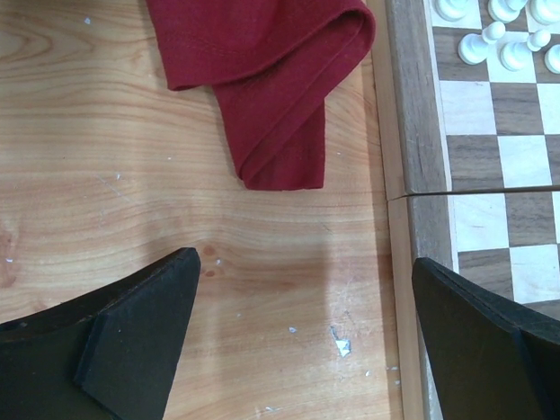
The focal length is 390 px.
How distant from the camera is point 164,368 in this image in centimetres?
11.9

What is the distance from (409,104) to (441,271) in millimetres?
103

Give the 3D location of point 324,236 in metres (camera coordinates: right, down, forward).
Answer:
(0.024, 0.014, 0.206)

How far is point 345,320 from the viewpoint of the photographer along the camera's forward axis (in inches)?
8.00

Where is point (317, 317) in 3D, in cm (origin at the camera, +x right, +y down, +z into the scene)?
(2.0, 5.6, 20.1)

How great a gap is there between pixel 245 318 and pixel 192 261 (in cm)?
6.3

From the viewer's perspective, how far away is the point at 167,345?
121 millimetres

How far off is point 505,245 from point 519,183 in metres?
0.035

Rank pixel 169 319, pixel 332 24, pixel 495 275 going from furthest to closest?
pixel 495 275, pixel 332 24, pixel 169 319

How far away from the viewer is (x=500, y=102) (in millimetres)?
200

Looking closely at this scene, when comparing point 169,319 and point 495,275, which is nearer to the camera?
point 169,319

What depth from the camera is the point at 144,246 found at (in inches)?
7.52

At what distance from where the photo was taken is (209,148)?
0.658 ft

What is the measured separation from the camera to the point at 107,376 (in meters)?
0.086

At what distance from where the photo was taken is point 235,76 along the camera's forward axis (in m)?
0.172

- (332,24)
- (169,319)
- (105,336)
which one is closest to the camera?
(105,336)

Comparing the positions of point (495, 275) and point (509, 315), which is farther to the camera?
point (495, 275)

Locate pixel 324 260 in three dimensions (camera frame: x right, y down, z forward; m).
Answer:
(0.024, 0.027, 0.204)

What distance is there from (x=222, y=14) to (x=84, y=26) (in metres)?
0.070

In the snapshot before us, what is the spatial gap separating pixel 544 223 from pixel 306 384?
5.98 inches

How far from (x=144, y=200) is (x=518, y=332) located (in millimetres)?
167

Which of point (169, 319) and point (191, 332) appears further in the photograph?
point (191, 332)

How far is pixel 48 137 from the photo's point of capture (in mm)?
189
